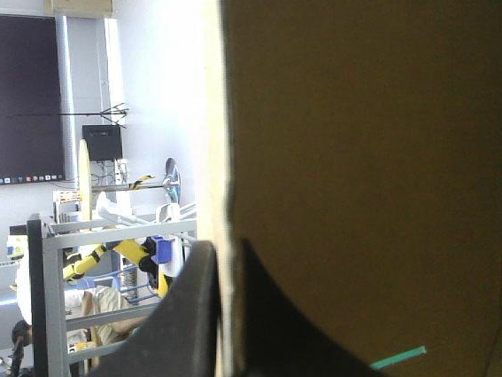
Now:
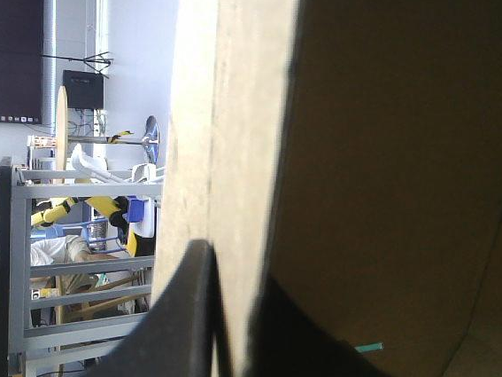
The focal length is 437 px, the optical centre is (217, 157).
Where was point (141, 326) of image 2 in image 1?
on the gripper
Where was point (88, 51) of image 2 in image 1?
[104, 104]
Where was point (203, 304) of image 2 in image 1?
on the gripper
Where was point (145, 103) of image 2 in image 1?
[162, 147]
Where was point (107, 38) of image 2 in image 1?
[121, 91]
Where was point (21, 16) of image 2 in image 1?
[38, 80]
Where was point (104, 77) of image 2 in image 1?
[121, 127]
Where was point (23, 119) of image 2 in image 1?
[47, 177]
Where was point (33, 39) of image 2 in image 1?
[51, 100]
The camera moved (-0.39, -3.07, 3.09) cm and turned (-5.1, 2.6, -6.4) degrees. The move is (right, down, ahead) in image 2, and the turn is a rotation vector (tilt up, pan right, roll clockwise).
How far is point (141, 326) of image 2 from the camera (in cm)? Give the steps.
Same point in image 1: it moves with the camera, so can't triangulate
Depth ≈ 7.7 cm
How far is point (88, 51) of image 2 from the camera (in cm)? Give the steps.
Same point in image 1: (104, 104)
Lens distortion: small
Without the rotation = (104, 104) rotated by (5.1, -2.6, 6.4) degrees = (90, 49)
Parallax in x = 90 - 88 = 2 px, too small to triangulate
Depth ≈ 537.3 cm
